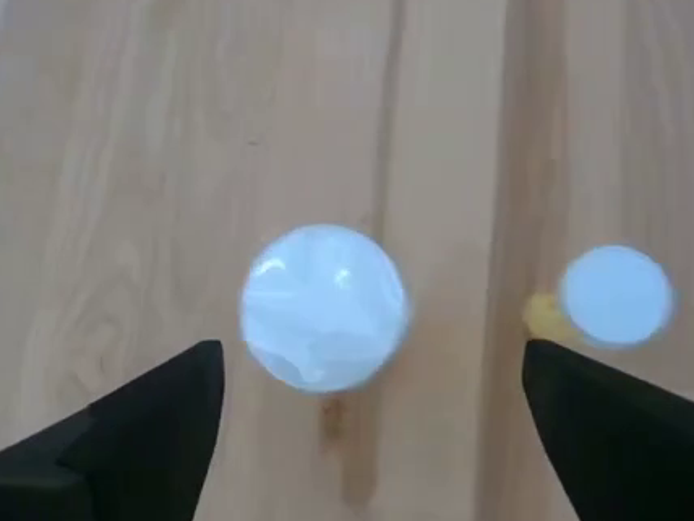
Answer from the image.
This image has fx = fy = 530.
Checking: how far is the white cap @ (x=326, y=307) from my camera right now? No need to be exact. 6 in from the camera.
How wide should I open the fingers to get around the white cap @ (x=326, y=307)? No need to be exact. Just about 2 in.
